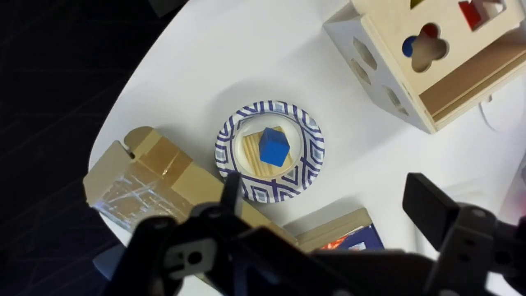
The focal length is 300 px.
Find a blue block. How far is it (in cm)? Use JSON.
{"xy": [274, 151], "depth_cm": 40.7}
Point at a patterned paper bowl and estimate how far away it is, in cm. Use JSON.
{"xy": [311, 134], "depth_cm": 41.9}
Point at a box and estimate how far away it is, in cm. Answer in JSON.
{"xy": [456, 54], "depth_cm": 28.7}
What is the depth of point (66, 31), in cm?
104.0
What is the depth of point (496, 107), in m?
0.439
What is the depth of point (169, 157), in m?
0.365
